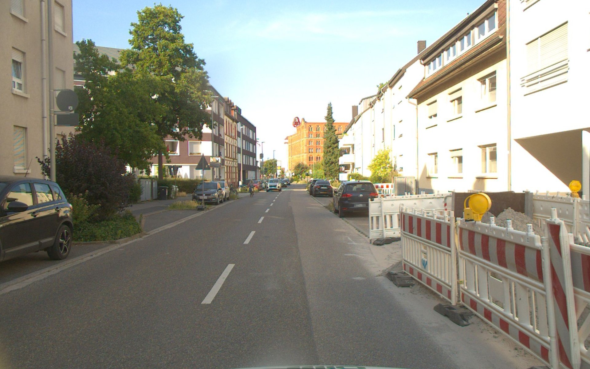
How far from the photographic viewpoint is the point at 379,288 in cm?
724

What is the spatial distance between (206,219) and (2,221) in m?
12.6

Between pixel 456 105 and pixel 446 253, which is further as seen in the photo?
pixel 456 105

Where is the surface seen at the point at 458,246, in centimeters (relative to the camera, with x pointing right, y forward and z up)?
(190, 596, -75)

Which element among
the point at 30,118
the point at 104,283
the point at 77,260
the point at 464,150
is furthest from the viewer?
the point at 464,150

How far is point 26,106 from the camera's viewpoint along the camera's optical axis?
62.5 ft

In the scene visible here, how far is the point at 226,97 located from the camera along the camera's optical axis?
78.1m

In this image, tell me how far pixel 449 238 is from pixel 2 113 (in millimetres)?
17016

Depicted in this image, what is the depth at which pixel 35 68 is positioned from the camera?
19845 millimetres

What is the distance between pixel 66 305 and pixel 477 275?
5.06 meters

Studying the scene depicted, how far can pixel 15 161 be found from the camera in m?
18.5

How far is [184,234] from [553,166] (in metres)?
13.1

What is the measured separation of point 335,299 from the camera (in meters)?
6.46

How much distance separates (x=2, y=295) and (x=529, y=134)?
15477 millimetres

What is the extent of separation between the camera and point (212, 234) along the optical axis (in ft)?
47.2

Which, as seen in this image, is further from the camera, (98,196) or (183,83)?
(183,83)

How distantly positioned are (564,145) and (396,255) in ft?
37.2

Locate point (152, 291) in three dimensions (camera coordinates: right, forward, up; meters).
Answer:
(-2.10, 7.07, -1.49)

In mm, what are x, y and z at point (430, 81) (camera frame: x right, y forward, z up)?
(6826, 25978, 4996)

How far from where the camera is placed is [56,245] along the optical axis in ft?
31.8

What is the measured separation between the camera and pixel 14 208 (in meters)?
8.01

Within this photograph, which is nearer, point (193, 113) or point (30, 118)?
point (30, 118)

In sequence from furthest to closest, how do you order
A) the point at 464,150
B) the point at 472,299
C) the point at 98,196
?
the point at 464,150, the point at 98,196, the point at 472,299
